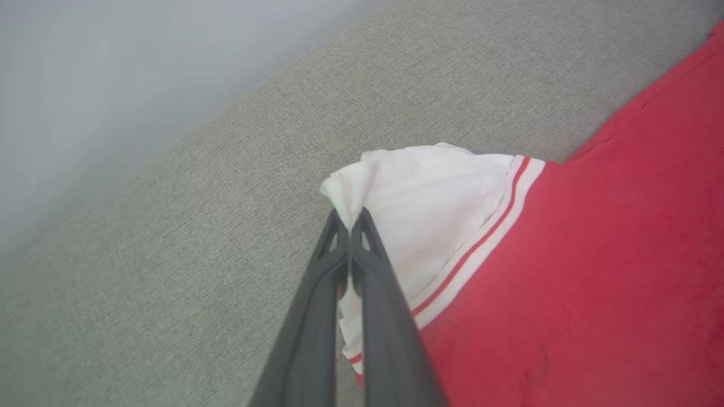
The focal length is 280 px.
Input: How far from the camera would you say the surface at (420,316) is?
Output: Looks like 163 mm.
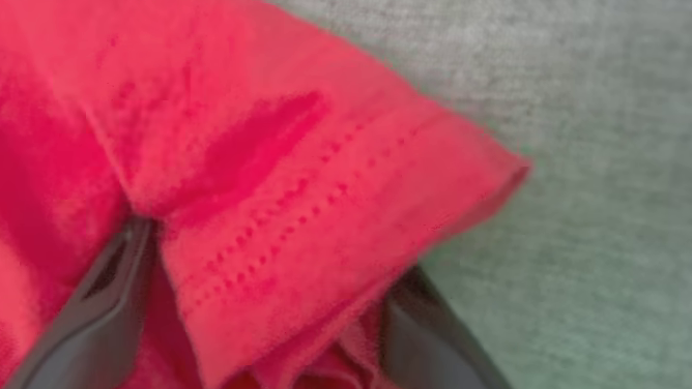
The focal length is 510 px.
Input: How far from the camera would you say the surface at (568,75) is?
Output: Looks like 89 mm.
